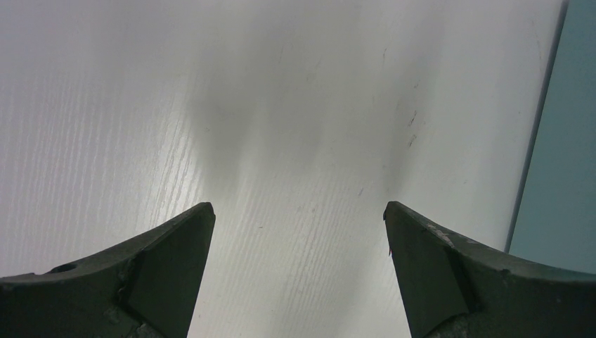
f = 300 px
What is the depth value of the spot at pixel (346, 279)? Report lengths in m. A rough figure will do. 0.24 metres or so.
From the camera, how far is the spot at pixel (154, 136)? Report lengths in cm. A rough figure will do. The camera is 19 centimetres from the spot at pixel (154, 136).
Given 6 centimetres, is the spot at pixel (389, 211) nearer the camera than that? No
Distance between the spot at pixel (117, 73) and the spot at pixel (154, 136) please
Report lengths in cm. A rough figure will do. Approximately 4 centimetres.
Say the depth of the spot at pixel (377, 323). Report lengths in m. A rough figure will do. About 0.26 metres from the camera.
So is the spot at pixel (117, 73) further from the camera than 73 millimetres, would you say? Yes
